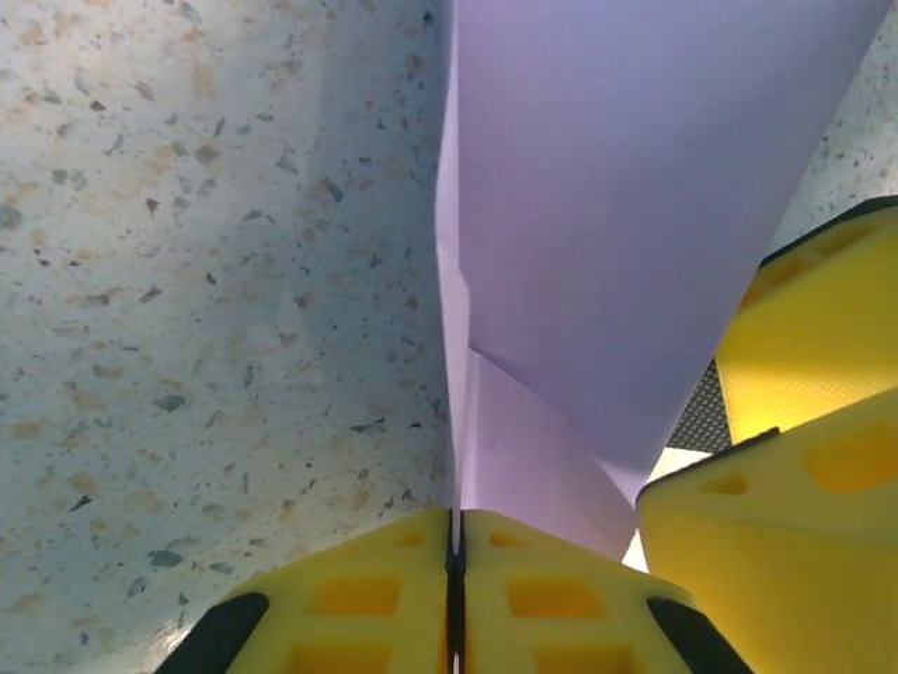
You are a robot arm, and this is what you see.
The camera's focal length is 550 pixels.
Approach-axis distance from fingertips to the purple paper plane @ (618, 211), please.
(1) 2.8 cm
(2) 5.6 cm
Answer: (2) 5.6 cm
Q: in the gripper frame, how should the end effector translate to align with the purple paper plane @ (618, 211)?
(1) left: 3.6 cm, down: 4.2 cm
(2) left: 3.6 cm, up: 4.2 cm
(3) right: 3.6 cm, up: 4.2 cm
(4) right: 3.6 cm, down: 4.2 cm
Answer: (3) right: 3.6 cm, up: 4.2 cm
